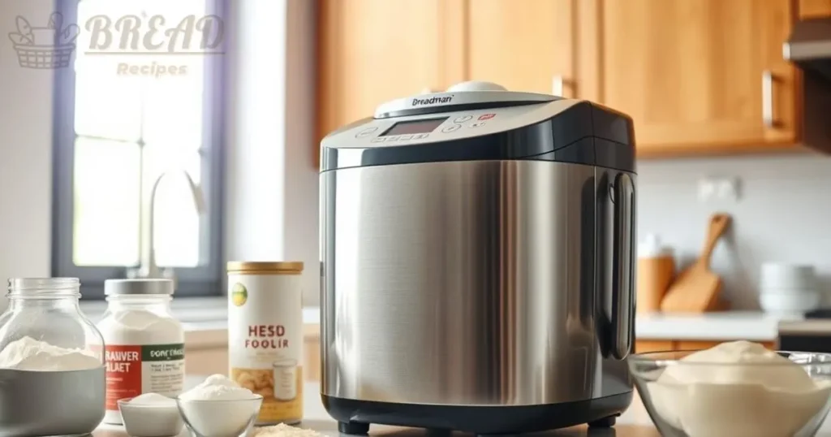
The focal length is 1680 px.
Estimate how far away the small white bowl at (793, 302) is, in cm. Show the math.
Edge pixels: (759, 302), (819, 302)
Physical size parallel to the image plane ≈ 14.1 cm
Size in pixels = 819 - 759 = 60 px
Distance from the camera = focal length * physical size / size in pixels = 1680 * 14.1 / 60 = 394.8 cm
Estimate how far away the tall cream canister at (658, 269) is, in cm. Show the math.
Edge pixels: (653, 233), (653, 313)
Physical size parallel to the image plane ≈ 20.4 cm
Size in pixels = 313 - 233 = 80 px
Distance from the camera = focal length * physical size / size in pixels = 1680 * 20.4 / 80 = 428.4 cm
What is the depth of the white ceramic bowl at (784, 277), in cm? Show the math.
Edge pixels: (760, 276), (816, 276)
Physical size parallel to the image plane ≈ 13.1 cm
Size in pixels = 816 - 760 = 56 px
Distance from the camera = focal length * physical size / size in pixels = 1680 * 13.1 / 56 = 393.0 cm
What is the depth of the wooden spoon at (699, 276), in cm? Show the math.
Edge pixels: (731, 216), (672, 314)
Physical size parallel to the image plane ≈ 28.8 cm
Size in pixels = sqrt((731 - 672)^2 + (314 - 216)^2) = 114 px
Distance from the camera = focal length * physical size / size in pixels = 1680 * 28.8 / 114 = 424.4 cm
